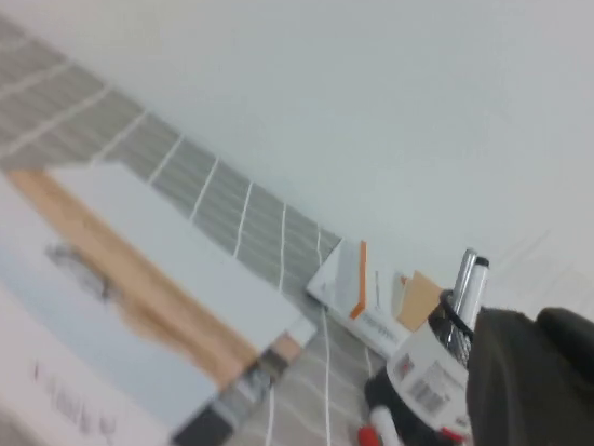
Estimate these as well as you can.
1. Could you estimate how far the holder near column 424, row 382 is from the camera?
Looks like 47.5 cm.
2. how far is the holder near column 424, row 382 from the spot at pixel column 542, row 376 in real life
Straight line: 40.4 cm.
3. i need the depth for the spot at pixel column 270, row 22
Approximately 72.4 cm.
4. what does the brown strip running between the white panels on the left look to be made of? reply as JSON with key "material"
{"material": "wood"}
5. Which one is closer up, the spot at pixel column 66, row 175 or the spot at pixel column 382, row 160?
The spot at pixel column 66, row 175, by the look of it.
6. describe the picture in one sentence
A tilted, slightly blurry view of a grey surface with pale lines, with a large white and brown flat object on the left, a small white item with an orange edge, and a white and black container with pen-like items near the dark gripper on the right.
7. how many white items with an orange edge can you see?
just one
